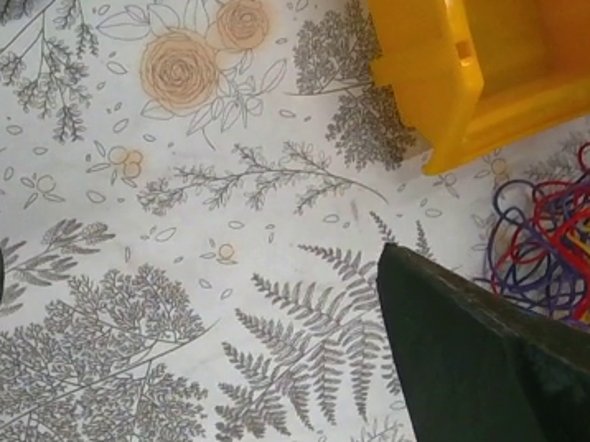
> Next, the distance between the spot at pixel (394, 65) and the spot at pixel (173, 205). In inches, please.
The distance is about 5 in.
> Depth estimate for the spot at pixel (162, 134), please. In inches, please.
Depth: 12 in.
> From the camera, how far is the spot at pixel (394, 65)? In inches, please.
It's about 13 in away.
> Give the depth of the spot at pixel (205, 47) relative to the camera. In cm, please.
It's 31 cm away.
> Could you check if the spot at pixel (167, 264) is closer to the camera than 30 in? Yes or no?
yes
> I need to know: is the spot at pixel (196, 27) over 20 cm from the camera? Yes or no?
yes
